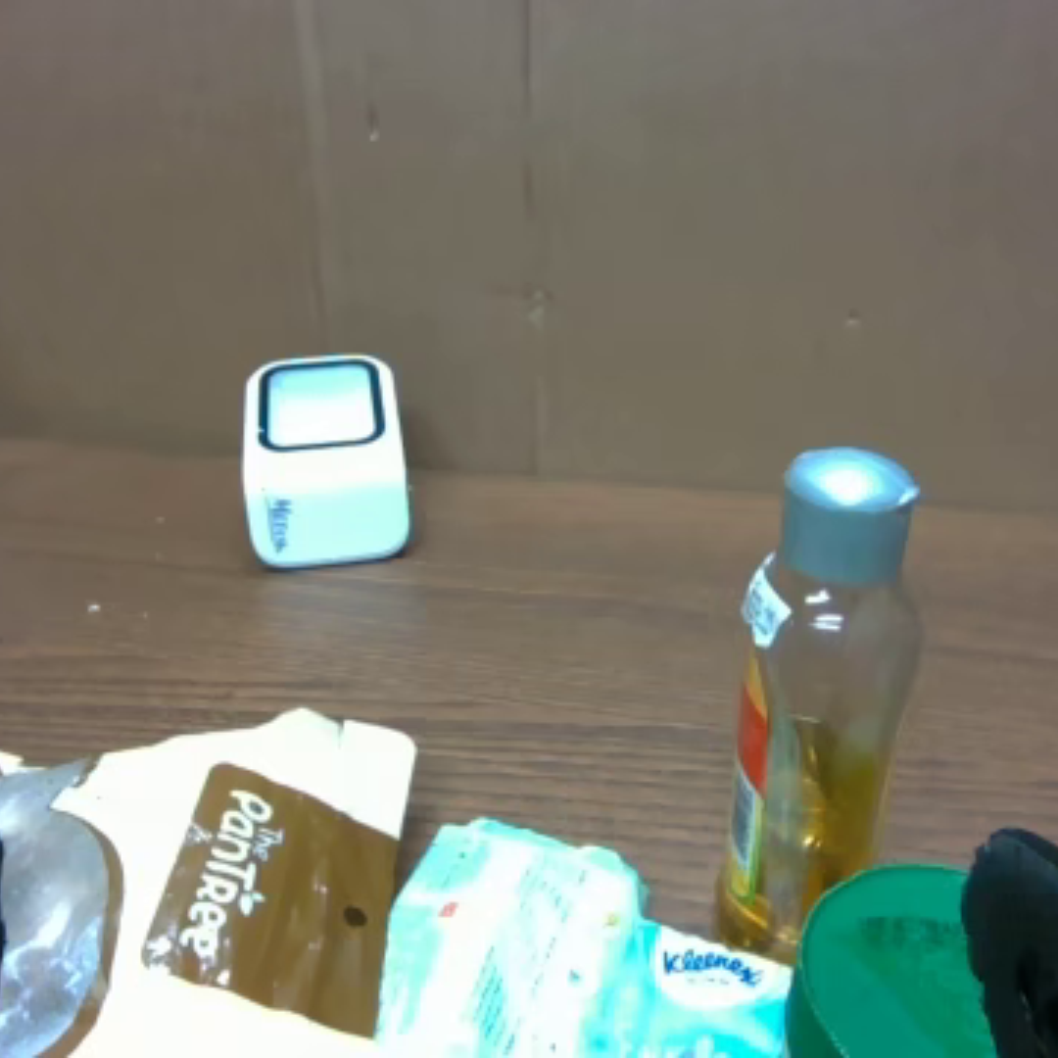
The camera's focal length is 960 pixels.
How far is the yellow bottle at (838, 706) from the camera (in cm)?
24.8
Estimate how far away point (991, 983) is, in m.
0.090
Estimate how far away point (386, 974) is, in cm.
27.3
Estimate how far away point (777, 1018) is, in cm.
25.0
